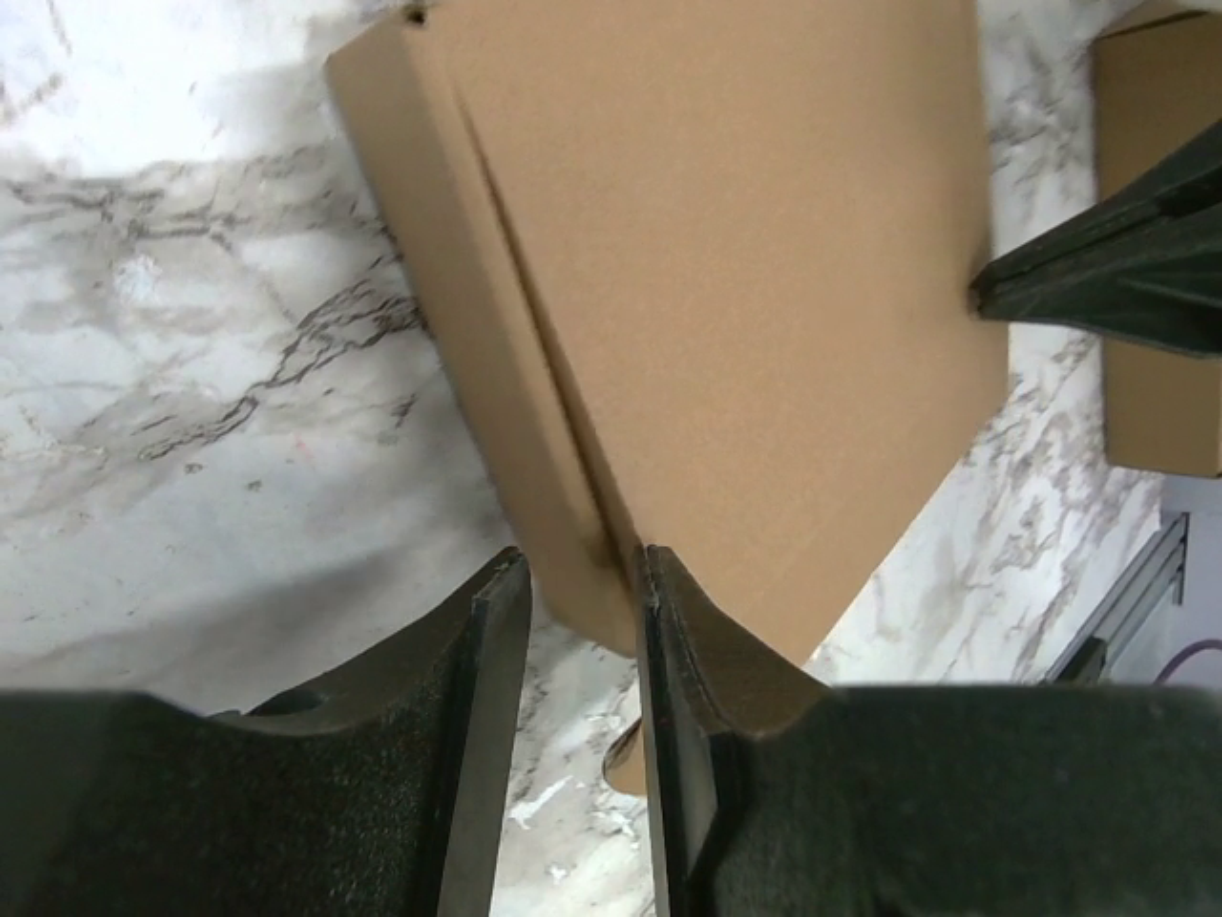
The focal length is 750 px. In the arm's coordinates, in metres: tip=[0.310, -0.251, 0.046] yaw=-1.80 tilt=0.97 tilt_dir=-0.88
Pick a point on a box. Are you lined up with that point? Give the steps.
Box: at (690, 228)
Where the gripper would land if lowered vertically: (561, 554)
Error right in the image ≈ 0.029 m
Error up in the image ≈ 0.066 m
Image right, in the arm's axes = (cos(yaw), sin(yaw)) = (cos(-1.80), sin(-1.80)) = (-0.227, -0.974)
Image up, in the arm's axes = (-sin(yaw), cos(yaw)) = (0.974, -0.227)
Move = error right × image right + error up × image up = 0.029 × (-0.227, -0.974) + 0.066 × (0.974, -0.227) = (0.058, -0.043) m
Target = tip + move = (0.310, -0.251) + (0.058, -0.043) = (0.368, -0.294) m
Length of the move = √(0.058² + (-0.043)²) = 0.072 m
Lined up (within 0.02 m)? 0.072 ≥ 0.02, so no
